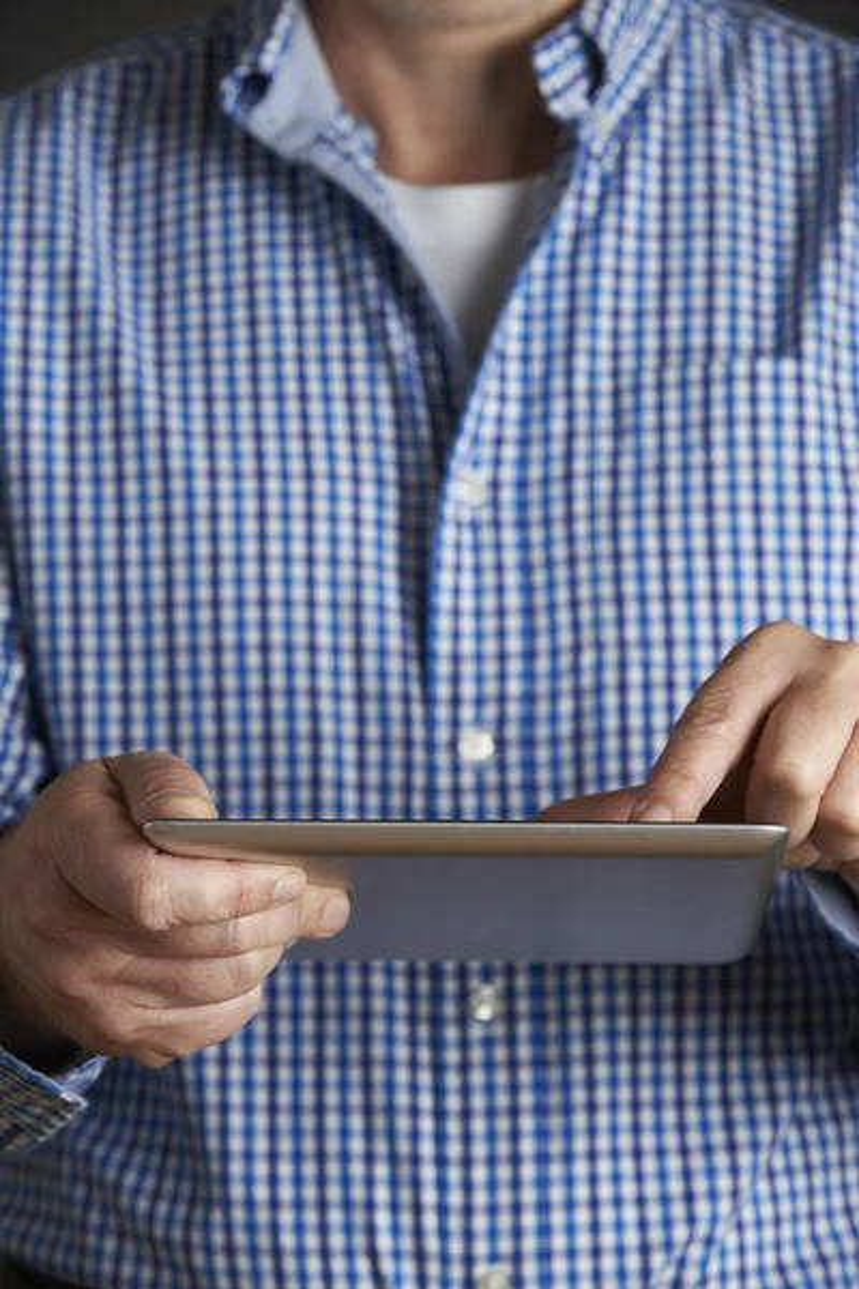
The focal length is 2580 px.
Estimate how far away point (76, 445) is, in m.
1.306
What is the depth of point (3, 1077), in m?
1.180
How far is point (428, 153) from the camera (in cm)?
137.4
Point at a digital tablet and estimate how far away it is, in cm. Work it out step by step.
Location: (518, 884)
Opposite edges: (144, 832), (763, 903)
Apparent span = sqrt((763 - 144)**2 + (903 - 832)**2) = 623 px
Physical span ~ 23.2 cm
Distance = focal length * physical span / apparent span = 2580 * 23.2 / 623 = 96.1 cm
